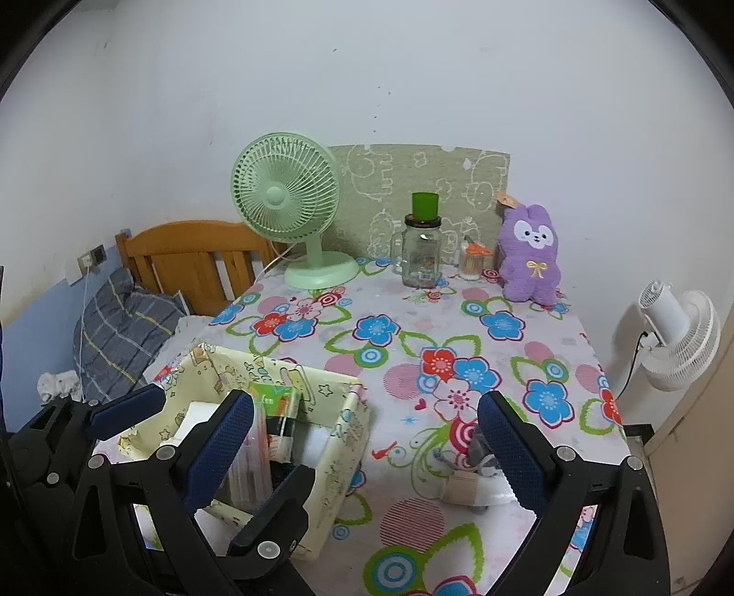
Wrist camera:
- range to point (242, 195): 45.3 centimetres
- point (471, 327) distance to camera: 45.0 centimetres
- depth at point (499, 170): 51.2 centimetres
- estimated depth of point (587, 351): 37.1 centimetres
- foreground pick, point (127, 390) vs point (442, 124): point (442, 124)
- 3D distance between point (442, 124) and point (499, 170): 16.0 centimetres
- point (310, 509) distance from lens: 14.5 centimetres
